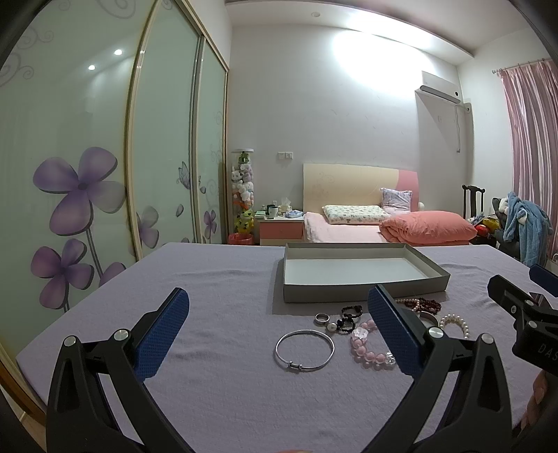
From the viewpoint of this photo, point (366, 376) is 6.9 inches away.
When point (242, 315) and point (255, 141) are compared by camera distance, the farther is point (255, 141).
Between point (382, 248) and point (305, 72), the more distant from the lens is point (305, 72).
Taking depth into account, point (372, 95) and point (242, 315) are 108.3 inches apart.
